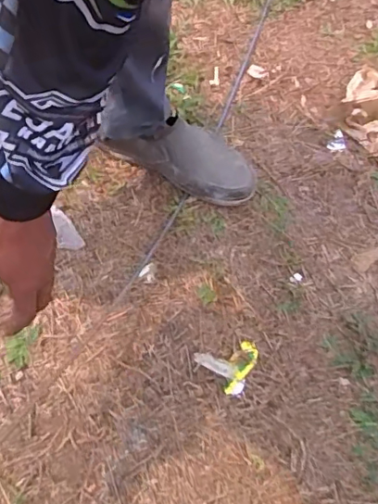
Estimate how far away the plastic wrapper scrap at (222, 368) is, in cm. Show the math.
Edges: (193, 358), (258, 358)
Physical span: about 8.2 cm
Span in pixels = 258 - 193 = 65 px
Focal length: about 540 px
Distance = focal length * physical span / span in pixels = 540 * 8.2 / 65 = 68.1 cm
